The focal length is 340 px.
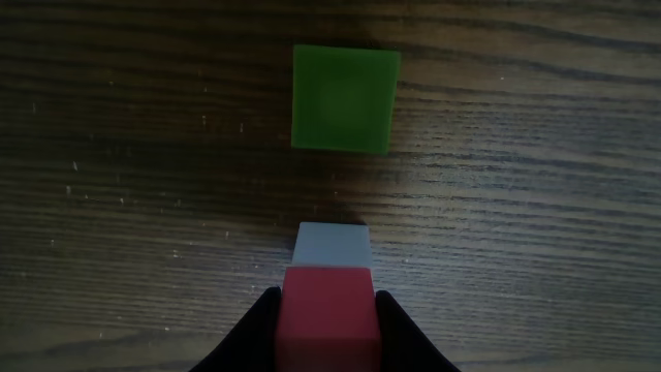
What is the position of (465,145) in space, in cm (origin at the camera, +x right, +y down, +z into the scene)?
(4.9, -1.4, 11.4)

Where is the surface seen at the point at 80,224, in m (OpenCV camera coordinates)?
(-0.097, 0.015, 0.133)

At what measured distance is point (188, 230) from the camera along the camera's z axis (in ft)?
0.432

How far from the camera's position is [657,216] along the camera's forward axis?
0.121 metres

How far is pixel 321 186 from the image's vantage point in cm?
12.2

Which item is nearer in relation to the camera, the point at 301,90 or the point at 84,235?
the point at 301,90

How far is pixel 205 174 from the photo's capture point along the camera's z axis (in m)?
0.122

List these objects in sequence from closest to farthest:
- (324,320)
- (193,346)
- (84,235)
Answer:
(324,320)
(84,235)
(193,346)

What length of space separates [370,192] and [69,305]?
0.143 m

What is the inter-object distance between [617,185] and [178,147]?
15.6 cm

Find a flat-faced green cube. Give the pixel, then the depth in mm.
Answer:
(343, 98), 86 mm

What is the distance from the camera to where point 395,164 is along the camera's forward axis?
11.8cm

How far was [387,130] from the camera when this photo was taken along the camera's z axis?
0.291 feet

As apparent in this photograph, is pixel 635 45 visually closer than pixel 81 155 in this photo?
Yes

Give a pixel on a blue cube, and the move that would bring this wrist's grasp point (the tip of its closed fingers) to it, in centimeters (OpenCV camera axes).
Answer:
(331, 245), offset (0.2, -1.6, 1.6)

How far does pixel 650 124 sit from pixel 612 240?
44 millimetres

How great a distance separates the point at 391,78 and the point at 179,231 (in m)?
0.099

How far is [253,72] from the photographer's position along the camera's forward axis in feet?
0.356

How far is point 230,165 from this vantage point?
12.1 centimetres
